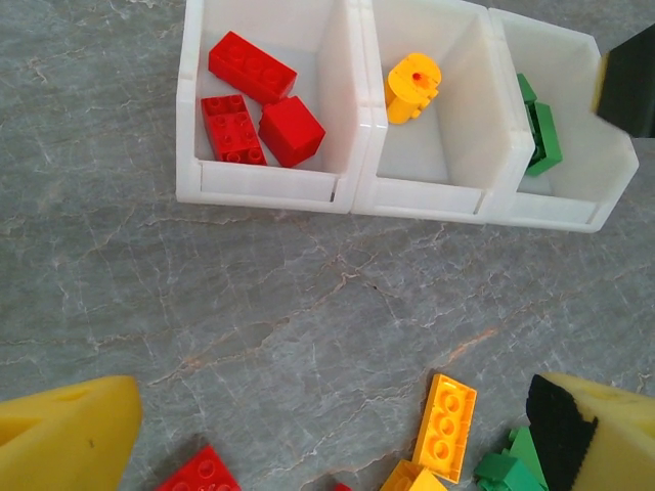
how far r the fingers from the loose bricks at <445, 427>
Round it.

0.23 m.

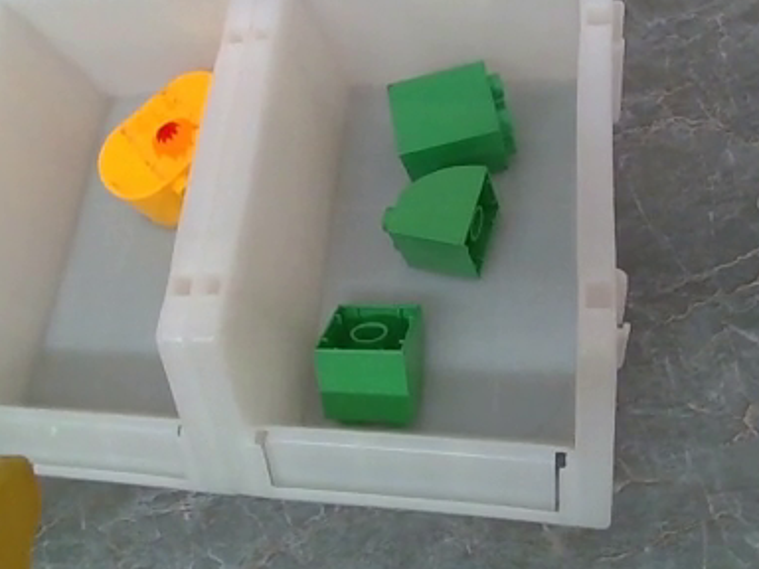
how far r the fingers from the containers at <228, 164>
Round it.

0.17 m.

